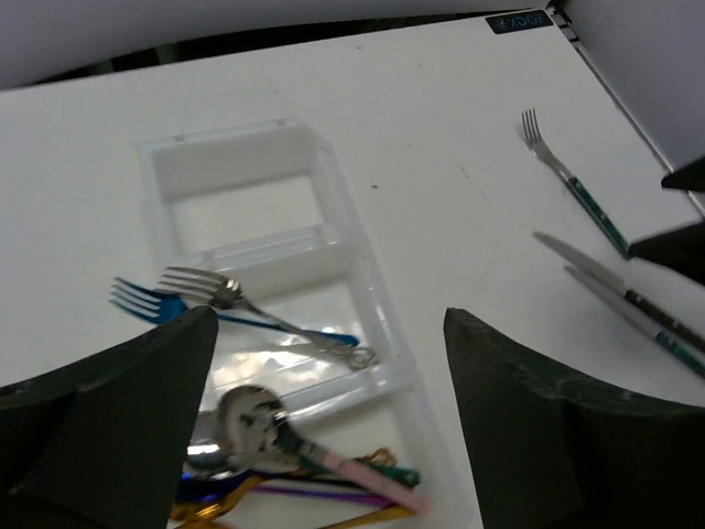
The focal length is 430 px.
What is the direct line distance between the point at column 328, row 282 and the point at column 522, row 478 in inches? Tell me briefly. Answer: Roughly 13.3 inches.
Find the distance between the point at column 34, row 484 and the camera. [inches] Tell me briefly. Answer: Somewhere near 2.6 inches.
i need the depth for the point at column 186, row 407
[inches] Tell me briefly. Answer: The depth is 4.9 inches.
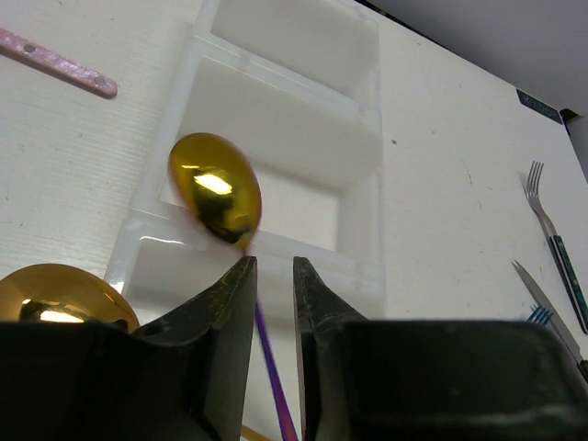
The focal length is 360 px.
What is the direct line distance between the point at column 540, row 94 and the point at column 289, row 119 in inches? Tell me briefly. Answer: Roughly 23.3 inches.
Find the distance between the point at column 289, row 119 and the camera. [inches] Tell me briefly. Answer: Somewhere near 9.9 inches.
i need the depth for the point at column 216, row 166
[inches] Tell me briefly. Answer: The depth is 6.5 inches.
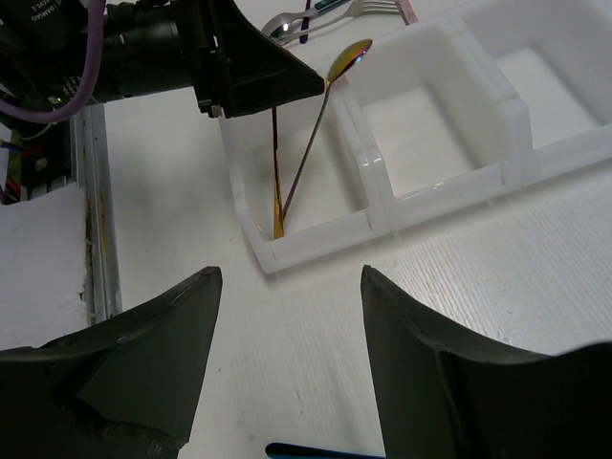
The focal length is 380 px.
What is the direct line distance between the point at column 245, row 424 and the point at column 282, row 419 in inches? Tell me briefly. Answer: Roughly 1.3 inches.
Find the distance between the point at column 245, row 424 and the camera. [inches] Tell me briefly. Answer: Somewhere near 12.6 inches.
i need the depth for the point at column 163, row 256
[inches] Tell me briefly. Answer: The depth is 16.2 inches.
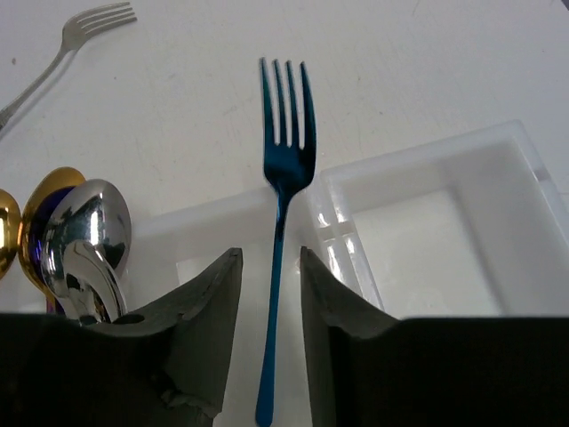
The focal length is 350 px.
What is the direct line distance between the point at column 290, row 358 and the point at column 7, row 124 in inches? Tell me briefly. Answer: Roughly 12.2 inches.
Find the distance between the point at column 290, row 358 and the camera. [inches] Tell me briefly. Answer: Somewhere near 9.4 inches.
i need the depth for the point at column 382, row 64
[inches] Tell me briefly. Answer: The depth is 11.8 inches.
